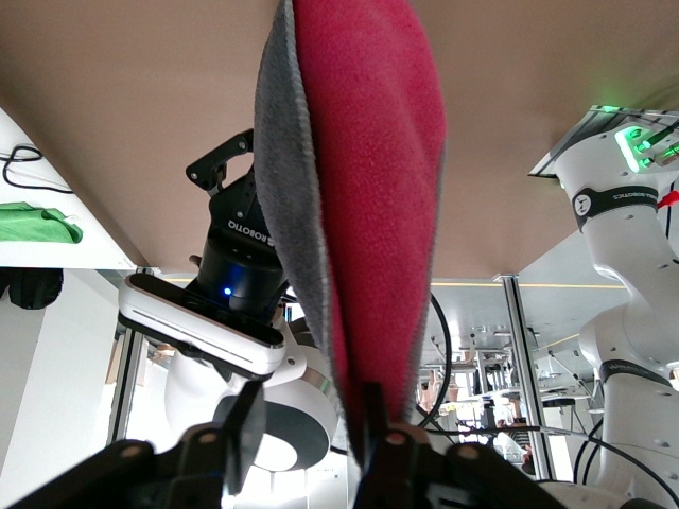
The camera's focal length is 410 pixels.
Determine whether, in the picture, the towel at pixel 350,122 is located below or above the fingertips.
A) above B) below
A
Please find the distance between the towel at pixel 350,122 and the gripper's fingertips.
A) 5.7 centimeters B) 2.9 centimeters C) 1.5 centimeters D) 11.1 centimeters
D
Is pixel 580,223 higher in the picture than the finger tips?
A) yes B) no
A
